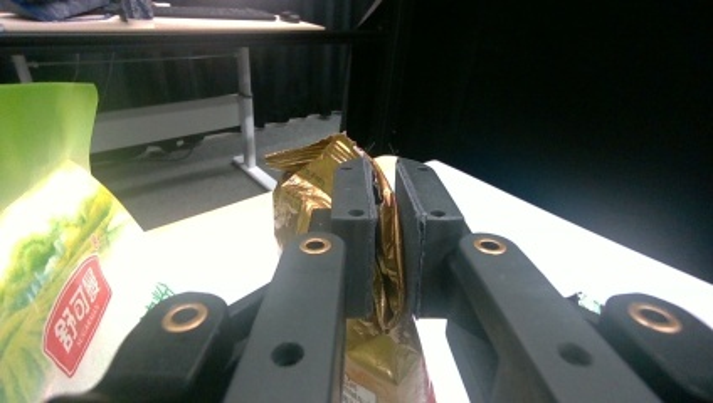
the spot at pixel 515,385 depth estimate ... 2.1 inches
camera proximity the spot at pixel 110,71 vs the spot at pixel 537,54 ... the spot at pixel 537,54
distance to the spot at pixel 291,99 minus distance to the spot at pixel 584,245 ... 79.8 inches
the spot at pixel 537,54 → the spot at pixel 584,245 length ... 28.9 inches
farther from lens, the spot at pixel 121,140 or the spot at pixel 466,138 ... the spot at pixel 121,140
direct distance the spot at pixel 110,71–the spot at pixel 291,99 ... 42.2 inches
